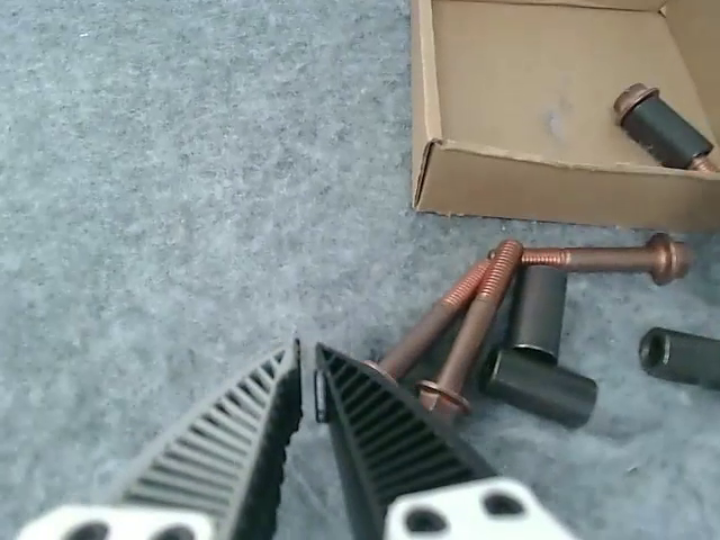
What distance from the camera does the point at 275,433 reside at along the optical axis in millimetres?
100

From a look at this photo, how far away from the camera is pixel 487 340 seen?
18.0 cm

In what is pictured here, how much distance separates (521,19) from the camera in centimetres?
26.7

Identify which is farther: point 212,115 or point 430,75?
point 212,115

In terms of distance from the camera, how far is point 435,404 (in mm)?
155

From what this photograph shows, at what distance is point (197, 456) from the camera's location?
87 mm

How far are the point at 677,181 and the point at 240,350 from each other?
6.40 inches

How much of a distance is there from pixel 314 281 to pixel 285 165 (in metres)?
0.06

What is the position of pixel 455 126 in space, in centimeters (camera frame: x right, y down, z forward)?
(4.4, -6.6, 23.1)

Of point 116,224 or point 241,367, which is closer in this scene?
point 241,367

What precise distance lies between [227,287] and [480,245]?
3.88 inches

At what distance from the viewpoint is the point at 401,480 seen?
8.4 cm

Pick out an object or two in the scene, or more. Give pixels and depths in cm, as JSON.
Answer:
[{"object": "grey tabletop", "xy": [170, 203], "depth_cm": 21.1}]

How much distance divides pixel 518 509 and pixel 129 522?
5.5cm

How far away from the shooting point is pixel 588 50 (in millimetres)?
256

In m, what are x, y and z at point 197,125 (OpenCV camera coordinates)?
(-0.074, -0.068, 0.234)

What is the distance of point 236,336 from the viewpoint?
18.1cm

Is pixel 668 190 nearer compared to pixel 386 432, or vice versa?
pixel 386 432
